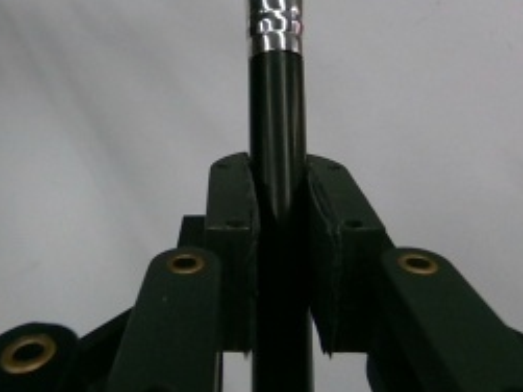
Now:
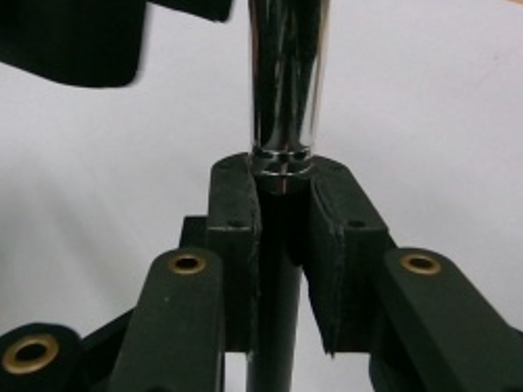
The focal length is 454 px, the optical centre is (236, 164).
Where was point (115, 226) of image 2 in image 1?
[32, 91]
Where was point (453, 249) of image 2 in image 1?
[347, 161]
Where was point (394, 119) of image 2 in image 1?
[328, 41]
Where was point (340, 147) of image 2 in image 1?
hidden
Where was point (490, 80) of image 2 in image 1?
[426, 22]
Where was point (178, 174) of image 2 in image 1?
[105, 53]
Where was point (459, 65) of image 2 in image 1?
[402, 3]
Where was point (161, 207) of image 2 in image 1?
[82, 81]
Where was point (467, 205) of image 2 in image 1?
[371, 127]
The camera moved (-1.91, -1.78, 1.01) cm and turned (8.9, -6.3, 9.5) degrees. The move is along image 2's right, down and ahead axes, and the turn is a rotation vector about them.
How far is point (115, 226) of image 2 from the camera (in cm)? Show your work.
Same point in image 1: (32, 91)
Lens distortion: small
Without the rotation = (32, 91) rotated by (-8.9, 6.3, -9.5) degrees = (87, 192)
Shift in y = 192 − 226 = -34 px
Pixels from centre = 192 − 164 = 28 px
Depth = (focal length × move down − pixels from centre × move ahead) / shift = (454 × (-1.78) − 28 × 1.01) / (-34) = (-808.12 − 28.28) / (-34) = -836.4 / (-34) = 24.6 cm
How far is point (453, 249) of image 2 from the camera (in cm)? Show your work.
Same point in image 1: (347, 161)
Lens distortion: small
Without the rotation = (347, 161) rotated by (-8.9, 6.3, -9.5) degrees = (406, 209)
Shift in x = 406 − 453 = -47 px
Pixels from centre = 406 − 236 = 170 px
Depth = (focal length × move right − pixels from centre × move ahead) / shift = (454 × (-1.91) − 170 × 1.01) / (-47) = (-867.14 − 171.7) / (-47) = -1038.84 / (-47) = 22.1 cm
